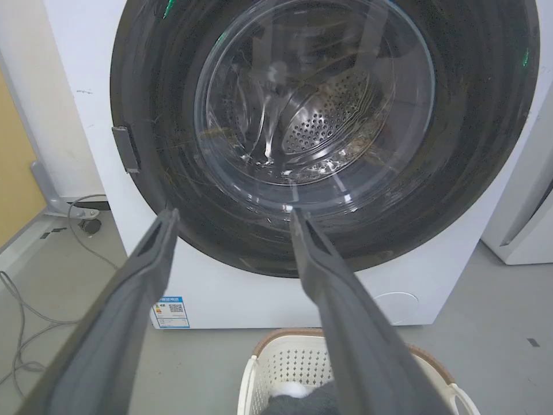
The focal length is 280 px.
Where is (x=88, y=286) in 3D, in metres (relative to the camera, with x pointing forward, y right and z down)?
(0.732, -0.527, 0.224)

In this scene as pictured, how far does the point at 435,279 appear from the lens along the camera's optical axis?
1.821 ft

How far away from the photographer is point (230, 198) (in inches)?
16.95

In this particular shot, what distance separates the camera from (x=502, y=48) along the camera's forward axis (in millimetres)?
306

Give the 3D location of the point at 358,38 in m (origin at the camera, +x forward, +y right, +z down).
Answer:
(0.356, 0.101, -0.210)

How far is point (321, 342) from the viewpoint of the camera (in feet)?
1.589

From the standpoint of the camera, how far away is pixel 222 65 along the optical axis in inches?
13.54

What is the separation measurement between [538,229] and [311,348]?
654mm

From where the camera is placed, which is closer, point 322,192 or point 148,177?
point 148,177

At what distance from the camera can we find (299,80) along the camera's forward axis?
1.273ft

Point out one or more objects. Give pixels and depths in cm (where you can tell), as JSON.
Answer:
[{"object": "washing machine", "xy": [105, 104]}, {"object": "cream laundry basket", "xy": [277, 358], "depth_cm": 49.2}]

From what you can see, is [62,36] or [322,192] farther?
[322,192]

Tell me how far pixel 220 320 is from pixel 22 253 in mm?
774

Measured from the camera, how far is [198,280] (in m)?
0.513

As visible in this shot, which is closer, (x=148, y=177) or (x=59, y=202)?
(x=148, y=177)

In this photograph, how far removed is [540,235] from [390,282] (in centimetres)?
48.8

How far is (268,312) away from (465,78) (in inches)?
19.47

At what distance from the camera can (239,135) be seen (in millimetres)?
414
